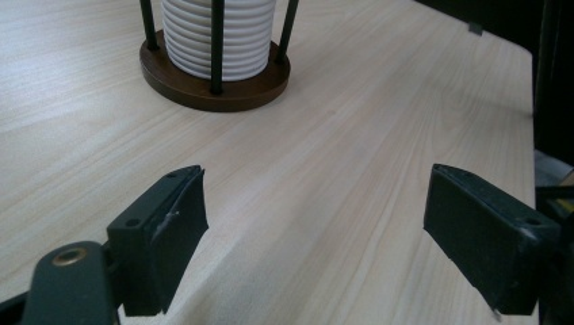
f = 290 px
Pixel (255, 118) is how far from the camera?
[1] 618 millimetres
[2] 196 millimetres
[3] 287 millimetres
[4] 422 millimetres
[2]
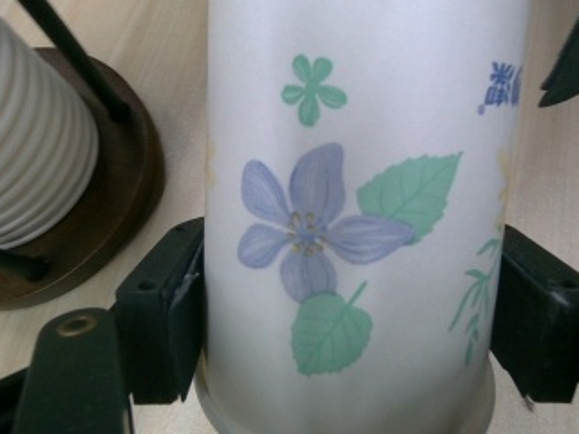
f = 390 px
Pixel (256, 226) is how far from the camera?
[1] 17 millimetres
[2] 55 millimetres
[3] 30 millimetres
[2]
